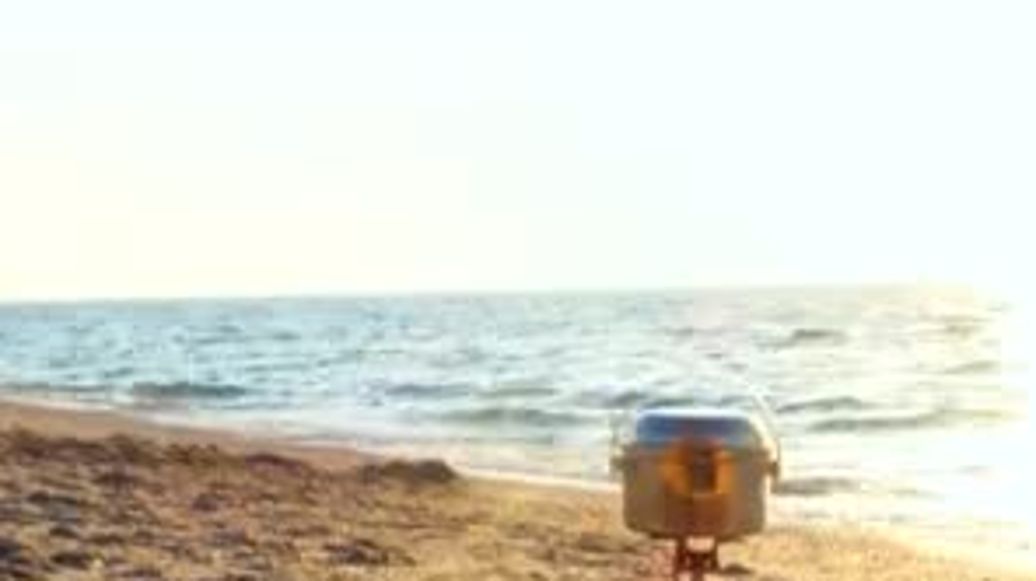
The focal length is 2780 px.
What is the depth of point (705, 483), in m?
2.736
